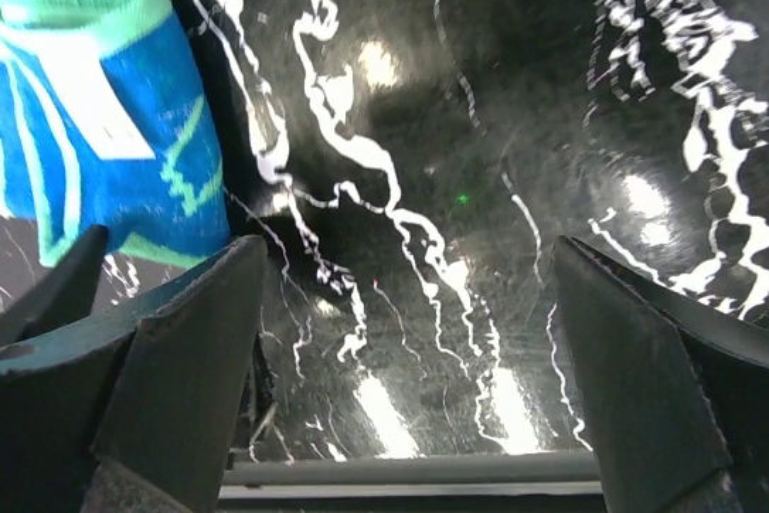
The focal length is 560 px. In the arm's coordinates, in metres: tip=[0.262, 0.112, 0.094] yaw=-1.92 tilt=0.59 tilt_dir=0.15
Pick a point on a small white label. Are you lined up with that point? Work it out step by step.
Small white label: at (75, 74)
Where the gripper would land: (473, 155)
Gap right in the picture ≈ -0.145 m
Gap up in the picture ≈ 0.036 m
Picture right, in the arm's axes = (cos(yaw), sin(yaw)) = (cos(-1.92), sin(-1.92)) = (-0.342, -0.940)
Picture up, in the arm's axes = (-sin(yaw), cos(yaw)) = (0.940, -0.342)
Move = gap right · picture right + gap up · picture up = -0.145 · (-0.342, -0.940) + 0.036 · (0.940, -0.342) = (0.083, 0.124) m
New position = tip + move = (0.262, 0.112) + (0.083, 0.124) = (0.345, 0.236) m
Length of the move = √(0.083² + 0.124²) = 0.149 m
Lined up (within 0.02 m)? 0.149 ≥ 0.02, so no
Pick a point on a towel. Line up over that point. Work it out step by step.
Towel: at (85, 129)
Where the gripper would land: (473, 155)
Gap right in the picture ≈ -0.157 m
Gap up in the picture ≈ 0.010 m
Picture right, in the arm's axes = (cos(yaw), sin(yaw)) = (cos(-1.92), sin(-1.92)) = (-0.342, -0.940)
Picture up, in the arm's axes = (-sin(yaw), cos(yaw)) = (0.940, -0.342)
Move = gap right · picture right + gap up · picture up = -0.157 · (-0.342, -0.940) + 0.010 · (0.940, -0.342) = (0.063, 0.144) m
New position = tip + move = (0.262, 0.112) + (0.063, 0.144) = (0.325, 0.256) m
Length of the move = √(0.063² + 0.144²) = 0.157 m
Lined up to begin with (within 0.02 m)? 0.157 ≥ 0.02, so no
